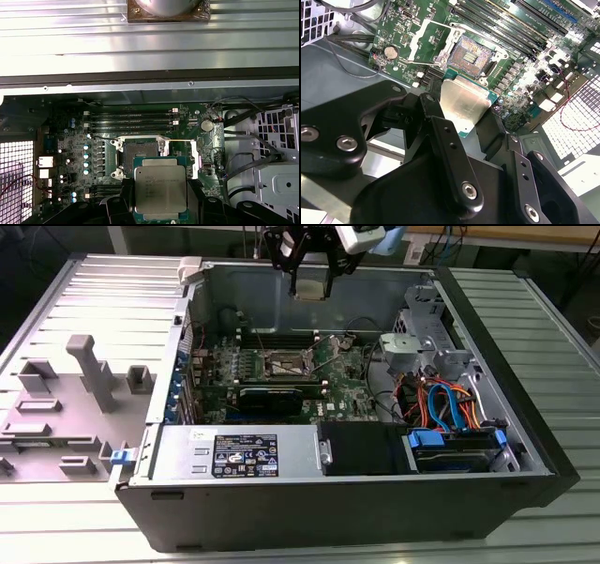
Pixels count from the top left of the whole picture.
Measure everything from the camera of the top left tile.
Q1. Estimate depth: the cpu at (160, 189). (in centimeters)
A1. About 15.3 cm.

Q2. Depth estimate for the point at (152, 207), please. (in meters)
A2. Maybe 0.148 m.

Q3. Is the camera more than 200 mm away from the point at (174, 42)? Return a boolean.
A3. True

